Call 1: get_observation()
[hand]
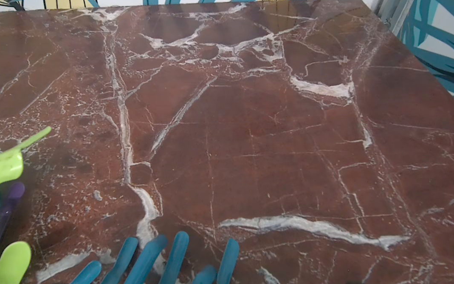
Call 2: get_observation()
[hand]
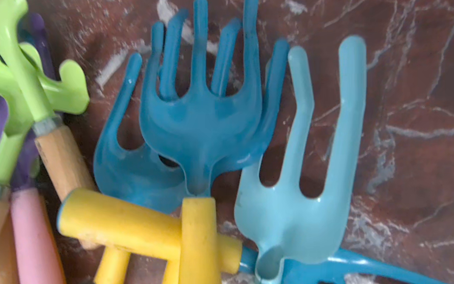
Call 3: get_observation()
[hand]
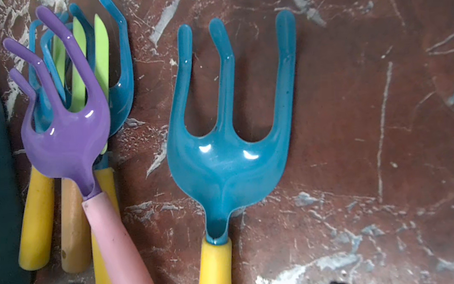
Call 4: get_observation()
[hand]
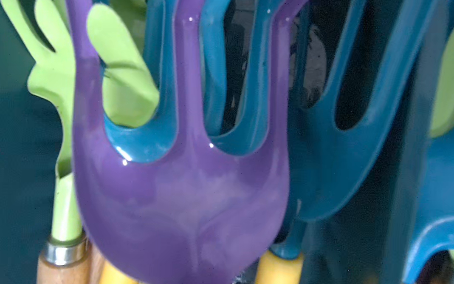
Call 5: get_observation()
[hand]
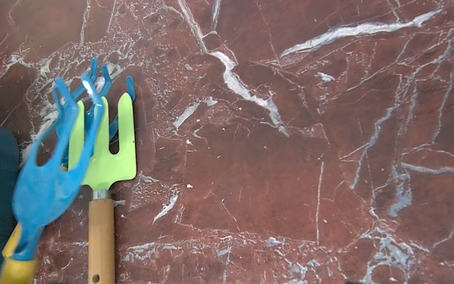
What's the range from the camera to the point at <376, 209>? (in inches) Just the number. 9.1
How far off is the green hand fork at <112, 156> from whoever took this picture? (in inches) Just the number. 11.3
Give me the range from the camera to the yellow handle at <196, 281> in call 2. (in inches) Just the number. 5.2
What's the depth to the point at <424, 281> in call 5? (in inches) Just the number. 8.4
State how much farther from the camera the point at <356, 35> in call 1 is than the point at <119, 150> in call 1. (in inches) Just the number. 5.4
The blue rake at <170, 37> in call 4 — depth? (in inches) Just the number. 3.7
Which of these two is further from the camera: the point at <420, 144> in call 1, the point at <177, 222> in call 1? point at <420, 144> in call 1
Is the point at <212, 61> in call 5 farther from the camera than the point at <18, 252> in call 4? Yes
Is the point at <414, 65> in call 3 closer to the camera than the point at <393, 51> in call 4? No
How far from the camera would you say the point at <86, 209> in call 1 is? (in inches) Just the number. 8.1
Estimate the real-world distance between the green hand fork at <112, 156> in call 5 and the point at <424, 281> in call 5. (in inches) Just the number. 10.9
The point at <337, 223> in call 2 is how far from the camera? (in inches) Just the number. 5.8
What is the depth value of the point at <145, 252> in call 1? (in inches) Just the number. 7.0
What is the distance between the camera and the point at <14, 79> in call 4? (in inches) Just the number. 4.8
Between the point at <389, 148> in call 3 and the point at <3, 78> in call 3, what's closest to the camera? point at <389, 148> in call 3
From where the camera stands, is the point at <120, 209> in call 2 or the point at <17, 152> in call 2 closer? point at <120, 209> in call 2
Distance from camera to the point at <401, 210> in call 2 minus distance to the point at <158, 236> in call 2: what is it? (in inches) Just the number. 1.2
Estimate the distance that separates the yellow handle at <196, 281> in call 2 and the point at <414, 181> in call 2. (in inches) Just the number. 5.4
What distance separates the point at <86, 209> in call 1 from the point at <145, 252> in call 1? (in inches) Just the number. 2.5
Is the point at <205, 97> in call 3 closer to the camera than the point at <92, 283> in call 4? No
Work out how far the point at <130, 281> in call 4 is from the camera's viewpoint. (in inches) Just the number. 5.4
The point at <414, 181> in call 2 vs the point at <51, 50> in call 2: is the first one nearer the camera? Yes
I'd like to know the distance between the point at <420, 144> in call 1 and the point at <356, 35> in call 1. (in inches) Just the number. 6.7
